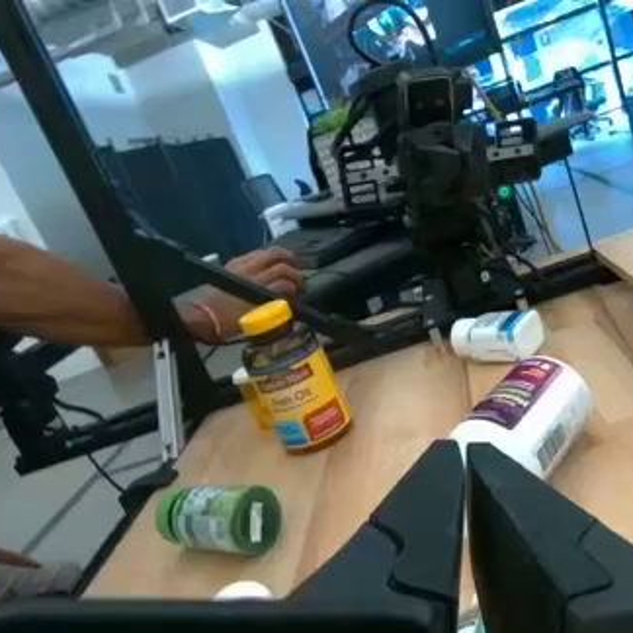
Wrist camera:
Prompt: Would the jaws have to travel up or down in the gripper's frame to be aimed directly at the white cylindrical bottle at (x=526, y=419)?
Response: Down

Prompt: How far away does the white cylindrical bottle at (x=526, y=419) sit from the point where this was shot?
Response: Approx. 38.9 cm

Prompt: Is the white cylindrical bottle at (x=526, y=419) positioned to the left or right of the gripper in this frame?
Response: Right

